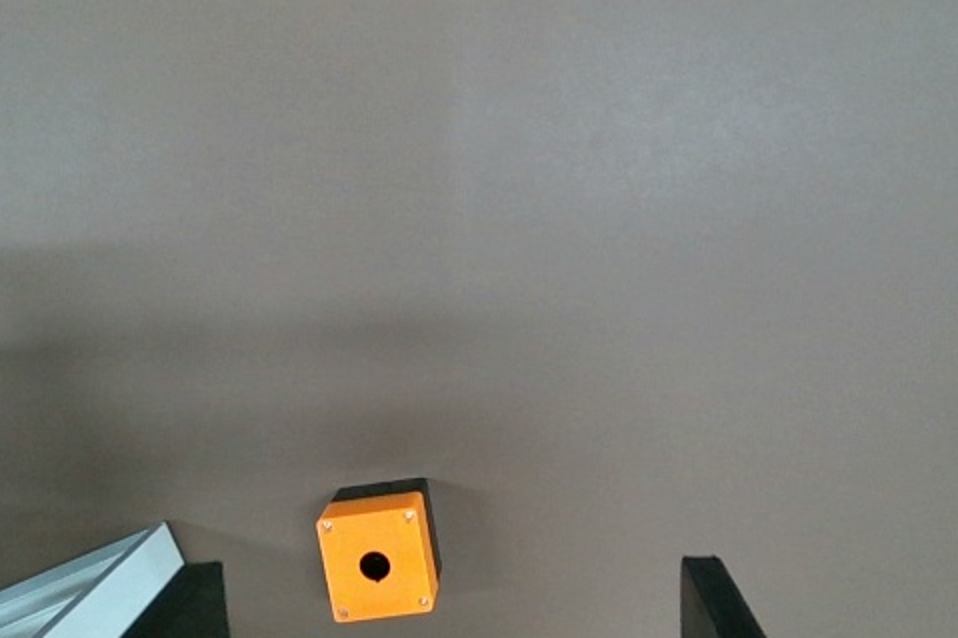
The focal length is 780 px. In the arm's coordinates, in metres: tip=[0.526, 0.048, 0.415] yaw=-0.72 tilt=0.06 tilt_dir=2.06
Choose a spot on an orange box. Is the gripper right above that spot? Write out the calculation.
Orange box: pixel (383, 559)
Where the gripper would land: (516, 314)
Error right in the image: about -0.098 m
Error up in the image: about -0.171 m
Image right, in the arm's axes = (cos(yaw), sin(yaw)) = (cos(-0.72), sin(-0.72)) = (0.752, -0.659)
Image up, in the arm's axes = (-sin(yaw), cos(yaw)) = (0.659, 0.752)
Move = error right * image right + error up * image up = -0.098 * (0.752, -0.659) + (-0.171) * (0.659, 0.752) = (-0.186, -0.064) m
Goal = tip + move = (0.526, 0.048) + (-0.186, -0.064) = (0.340, -0.016) m
Distance to move = sqrt((-0.186)^2 + (-0.064)^2) = 0.197 m
Lined up (within 0.02 m)? 0.197 >= 0.02, so no
